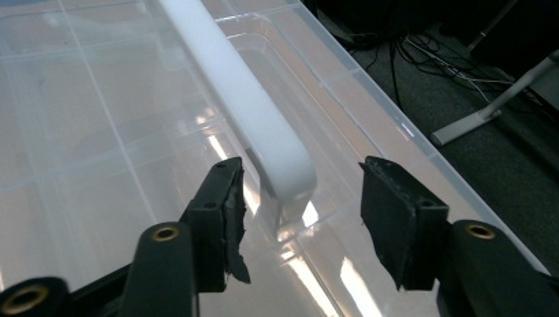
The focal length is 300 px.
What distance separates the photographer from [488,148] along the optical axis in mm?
1396

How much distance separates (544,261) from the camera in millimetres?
1136

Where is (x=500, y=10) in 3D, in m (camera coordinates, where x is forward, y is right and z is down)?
(1.583, 1.183, -0.793)

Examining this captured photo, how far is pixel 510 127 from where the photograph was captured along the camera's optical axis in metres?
1.50

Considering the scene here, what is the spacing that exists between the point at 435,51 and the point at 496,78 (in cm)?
37.1

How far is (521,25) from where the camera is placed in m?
1.53

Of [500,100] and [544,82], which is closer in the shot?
[544,82]

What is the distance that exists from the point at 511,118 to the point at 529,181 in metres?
0.39

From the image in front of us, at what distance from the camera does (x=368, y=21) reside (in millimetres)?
1466

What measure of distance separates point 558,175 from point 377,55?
102.4cm

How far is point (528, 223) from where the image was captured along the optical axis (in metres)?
1.22

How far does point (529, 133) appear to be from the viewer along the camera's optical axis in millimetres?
1510

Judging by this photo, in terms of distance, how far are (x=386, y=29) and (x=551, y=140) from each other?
101.9 cm

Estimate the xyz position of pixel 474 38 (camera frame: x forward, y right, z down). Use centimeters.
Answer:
(175.3, 115.8, -70.9)

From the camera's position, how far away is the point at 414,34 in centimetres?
175.6

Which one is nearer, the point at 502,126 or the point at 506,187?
the point at 506,187

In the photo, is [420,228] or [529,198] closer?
[420,228]

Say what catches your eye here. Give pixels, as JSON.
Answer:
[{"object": "handle", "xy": [249, 111]}]
